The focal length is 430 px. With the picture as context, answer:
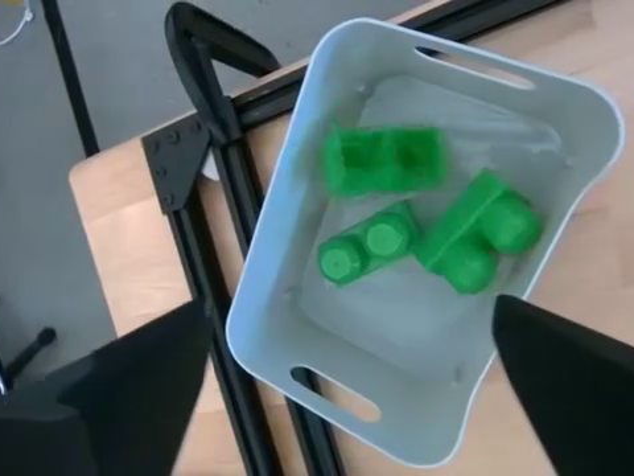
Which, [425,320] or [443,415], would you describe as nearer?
[443,415]

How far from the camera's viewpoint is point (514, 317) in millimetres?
99

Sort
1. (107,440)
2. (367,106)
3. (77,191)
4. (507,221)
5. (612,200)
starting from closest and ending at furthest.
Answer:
(107,440)
(507,221)
(612,200)
(367,106)
(77,191)

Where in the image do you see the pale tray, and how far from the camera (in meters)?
[280,251], 0.266 meters

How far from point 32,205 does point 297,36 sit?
115.7cm

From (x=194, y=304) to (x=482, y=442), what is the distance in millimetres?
254

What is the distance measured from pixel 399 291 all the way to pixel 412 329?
27mm

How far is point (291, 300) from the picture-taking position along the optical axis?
30.8 centimetres

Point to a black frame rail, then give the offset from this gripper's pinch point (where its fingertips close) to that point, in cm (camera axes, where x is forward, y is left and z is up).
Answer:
[233, 198], offset (19.8, 7.2, 4.8)

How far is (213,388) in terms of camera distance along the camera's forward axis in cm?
34.2

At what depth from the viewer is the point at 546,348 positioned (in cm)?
8.6

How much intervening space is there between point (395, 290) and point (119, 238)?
0.826 ft

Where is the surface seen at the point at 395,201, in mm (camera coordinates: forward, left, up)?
(278, -51, 24)

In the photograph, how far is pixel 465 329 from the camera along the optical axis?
0.273 m

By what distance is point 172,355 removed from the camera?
79mm

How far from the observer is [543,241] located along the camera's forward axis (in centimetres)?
21.4

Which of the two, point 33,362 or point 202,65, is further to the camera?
point 33,362

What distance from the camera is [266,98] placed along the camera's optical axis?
29.7 centimetres

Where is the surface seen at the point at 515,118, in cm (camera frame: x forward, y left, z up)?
(24.4, -11.4, 6.9)
